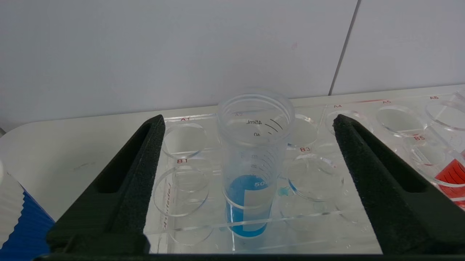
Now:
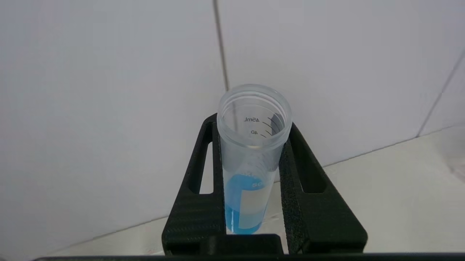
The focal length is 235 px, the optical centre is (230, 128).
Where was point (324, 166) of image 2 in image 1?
[438, 83]
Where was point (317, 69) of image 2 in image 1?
out of view
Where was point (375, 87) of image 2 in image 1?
out of view
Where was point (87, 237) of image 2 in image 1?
[84, 111]
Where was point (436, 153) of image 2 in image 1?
out of view
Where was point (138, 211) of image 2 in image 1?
[166, 78]
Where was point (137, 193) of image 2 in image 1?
[171, 36]
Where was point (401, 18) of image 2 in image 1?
out of view
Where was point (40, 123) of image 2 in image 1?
out of view
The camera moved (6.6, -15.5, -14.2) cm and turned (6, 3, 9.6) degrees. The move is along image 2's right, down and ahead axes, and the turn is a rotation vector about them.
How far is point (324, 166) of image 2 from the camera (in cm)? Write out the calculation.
Match in image 1: (438, 83)
Lens distortion: small
Without the rotation = (438, 83) rotated by (-6, -3, -9.6) degrees = (405, 79)
Shift in y = 79 - 166 = -87 px
Pixels from centre = 79 - 128 = -49 px
Depth = (focal length * move down - pixels from centre * move ahead) / shift = (235 * (-15.5) - (-49) * (-14.2)) / (-87) = (-3642.5 - 695.8) / (-87) = -4338.3 / (-87) = 49.9 cm
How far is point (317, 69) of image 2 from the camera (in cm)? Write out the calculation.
Match in image 1: out of view, so can't triangulate
Depth by eye ~ 32.5 cm
